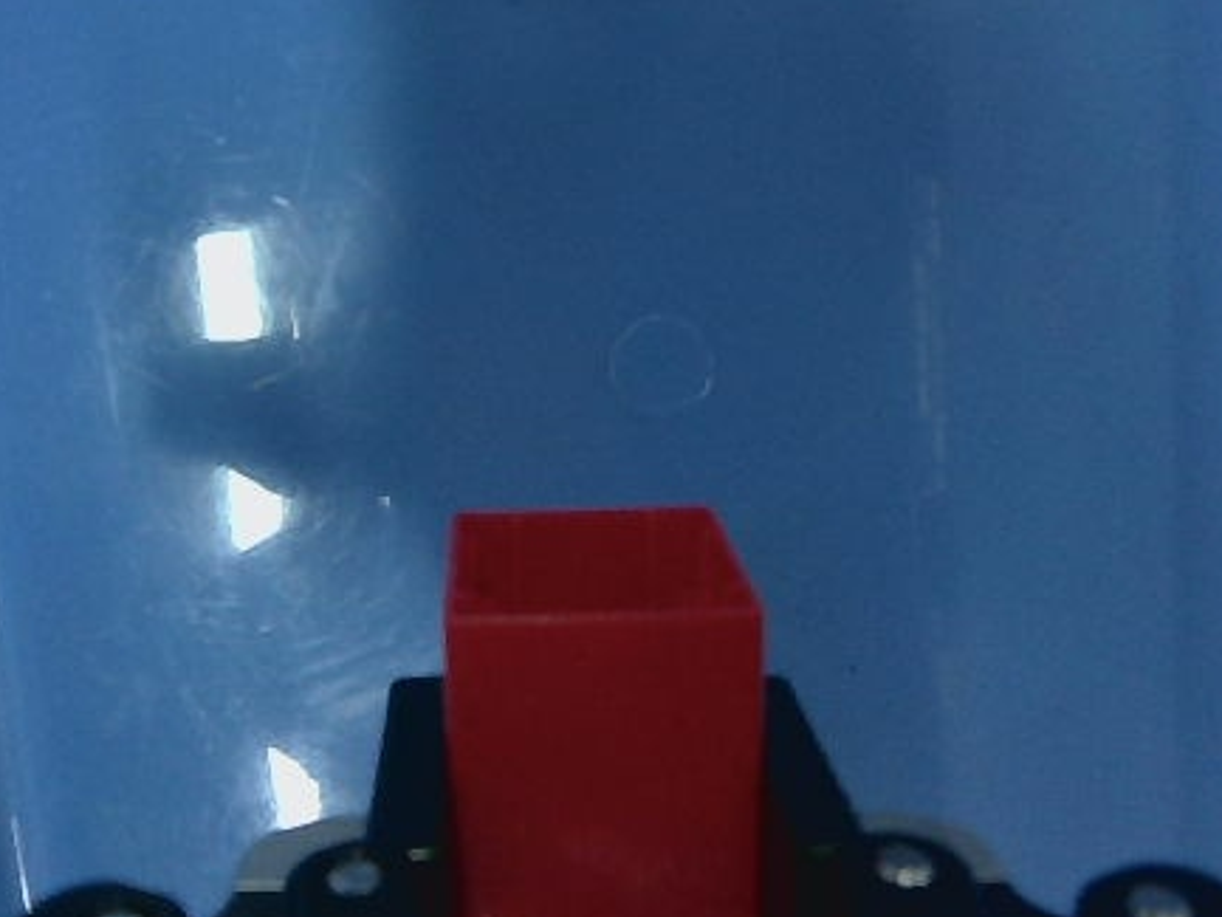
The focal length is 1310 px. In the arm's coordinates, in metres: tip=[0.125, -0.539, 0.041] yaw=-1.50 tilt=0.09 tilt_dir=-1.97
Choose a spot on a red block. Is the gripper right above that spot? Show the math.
Red block: pixel (599, 723)
Spot straight below the gripper: (588, 755)
Gap right in the picture: about -0.004 m
Gap up in the picture: about 0.017 m
Picture right, in the arm's axes = (cos(yaw), sin(yaw)) = (cos(-1.50), sin(-1.50)) = (0.071, -0.997)
Picture up, in the arm's axes = (-sin(yaw), cos(yaw)) = (0.997, 0.071)
Move = gap right * picture right + gap up * picture up = -0.004 * (0.071, -0.997) + 0.017 * (0.997, 0.071) = (0.017, 0.005) m
New position = tip + move = (0.125, -0.539) + (0.017, 0.005) = (0.142, -0.534) m
Length of the move = sqrt(0.017^2 + 0.005^2) = 0.018 m
Lined up (within 0.02 m)? 0.018 < 0.02, so yes
